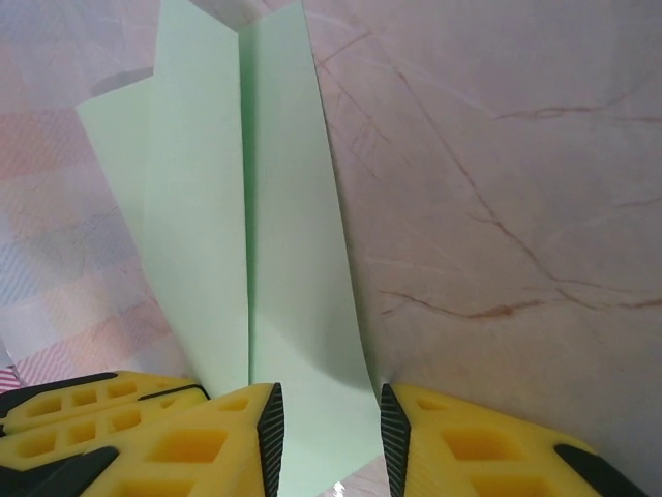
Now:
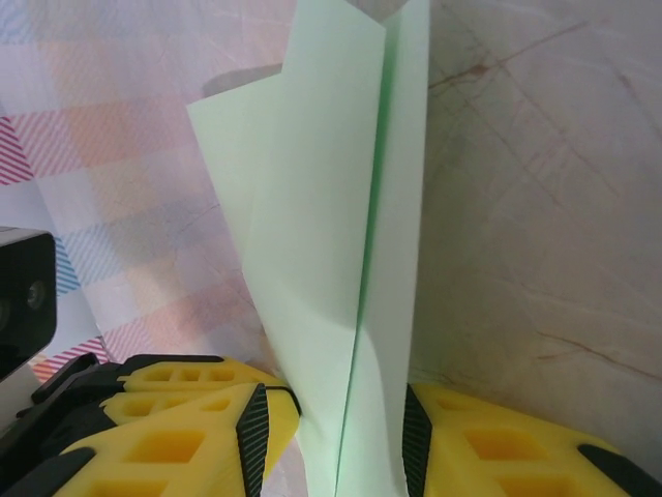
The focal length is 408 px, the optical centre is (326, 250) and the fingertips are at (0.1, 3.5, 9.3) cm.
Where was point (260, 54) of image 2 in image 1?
[141, 57]
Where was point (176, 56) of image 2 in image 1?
[66, 59]
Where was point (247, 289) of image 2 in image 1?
[150, 286]
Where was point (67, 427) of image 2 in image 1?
out of view
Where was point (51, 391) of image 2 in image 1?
out of view
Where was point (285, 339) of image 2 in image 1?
[190, 333]
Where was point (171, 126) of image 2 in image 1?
[68, 132]
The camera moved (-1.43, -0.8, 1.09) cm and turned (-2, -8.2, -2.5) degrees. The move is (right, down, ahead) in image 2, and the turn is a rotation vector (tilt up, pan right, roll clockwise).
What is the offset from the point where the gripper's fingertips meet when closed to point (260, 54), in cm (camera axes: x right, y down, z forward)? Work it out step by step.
Same point in image 1: (141, 57)
Lens distortion: small
Corrected for the turn = (141, 57) rotated by (2, 8.2, 2.5) degrees = (213, 43)
Parallax in x = 213 - 260 = -47 px
Pixels from centre = 213 - 326 = -113 px
Depth = (focal length * move right - pixels from centre * move ahead) / parallax = (408 * (-1.43) - (-113) * 1.09) / (-47) = (-583.44 - (-123.17)) / (-47) = -460.27 / (-47) = 9.8 cm
Right of the camera = (x - centre x) * depth / focal length = (260 - 326) * 9.8 / 408 = -1.6 cm
Down from the camera = (y - centre y) * depth / focal length = (54 - 250) * 9.8 / 408 = -4.7 cm
Offset = (right, down, depth) - fingertips = (-1.6, -4.7, 9.8) - (0.1, 3.5, 9.3) = (-1.7, -8.2, 0.5) cm
Between the fingers? no
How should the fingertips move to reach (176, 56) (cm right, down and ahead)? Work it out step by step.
Same point in image 1: (66, 59)
Lens distortion: small
Corrected for the turn = (66, 59) rotated by (2, 8.2, 2.5) degrees = (146, 47)
Parallax in x = 146 - 176 = -30 px
Pixels from centre = 146 - 326 = -180 px
Depth = (focal length * move right - pixels from centre * move ahead) / parallax = (408 * (-1.43) - (-180) * 1.09) / (-30) = (-583.44 - (-196.2)) / (-30) = -387.24 / (-30) = 12.9 cm
Right of the camera = (x - centre x) * depth / focal length = (176 - 326) * 12.9 / 408 = -4.7 cm
Down from the camera = (y - centre y) * depth / focal length = (56 - 250) * 12.9 / 408 = -6.1 cm
Offset = (right, down, depth) - fingertips = (-4.7, -6.1, 12.9) - (0.1, 3.5, 9.3) = (-4.8, -9.6, 3.6) cm
Between the fingers? no
